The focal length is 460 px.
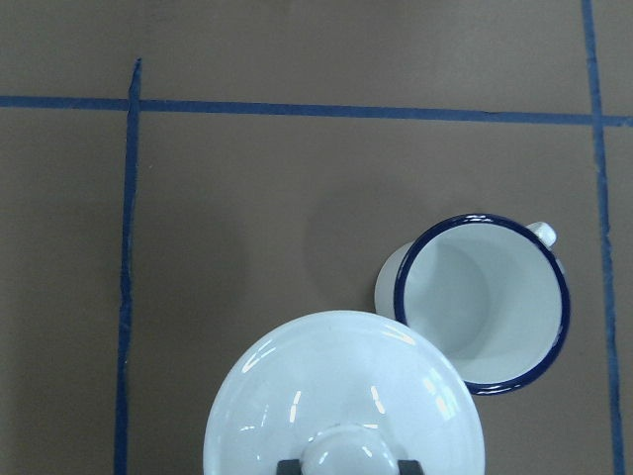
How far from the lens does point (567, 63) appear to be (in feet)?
1.330

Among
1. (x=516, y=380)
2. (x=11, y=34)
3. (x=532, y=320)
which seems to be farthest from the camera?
(x=11, y=34)

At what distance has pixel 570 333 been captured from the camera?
38.2cm

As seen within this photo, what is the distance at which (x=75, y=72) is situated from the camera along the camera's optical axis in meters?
0.375

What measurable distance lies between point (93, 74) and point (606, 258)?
1.499ft

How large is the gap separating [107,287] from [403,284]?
0.763 ft

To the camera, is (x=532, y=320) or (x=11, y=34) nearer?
(x=532, y=320)

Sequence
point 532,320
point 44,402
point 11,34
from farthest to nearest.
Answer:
point 11,34 → point 44,402 → point 532,320

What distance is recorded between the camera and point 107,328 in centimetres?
35.7

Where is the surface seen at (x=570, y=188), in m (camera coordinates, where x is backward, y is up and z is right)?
(-0.395, 0.044, 0.218)

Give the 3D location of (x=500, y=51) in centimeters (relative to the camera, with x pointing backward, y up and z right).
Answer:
(-40.2, 16.5, 16.2)

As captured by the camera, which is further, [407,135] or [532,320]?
[407,135]

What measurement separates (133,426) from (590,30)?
51.3cm

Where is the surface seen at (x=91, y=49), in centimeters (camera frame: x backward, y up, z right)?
(-37.8, 15.6, -18.6)

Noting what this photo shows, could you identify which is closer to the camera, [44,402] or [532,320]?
[532,320]

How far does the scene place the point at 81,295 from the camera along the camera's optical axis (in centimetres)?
35.8

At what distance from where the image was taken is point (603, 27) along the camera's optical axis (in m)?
0.412

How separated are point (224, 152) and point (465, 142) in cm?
20.4

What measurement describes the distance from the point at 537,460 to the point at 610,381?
0.090m

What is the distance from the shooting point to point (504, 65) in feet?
1.316

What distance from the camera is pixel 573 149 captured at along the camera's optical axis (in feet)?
1.307

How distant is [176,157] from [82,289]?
12.7 cm

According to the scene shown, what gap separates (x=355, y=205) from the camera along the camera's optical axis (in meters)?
0.380
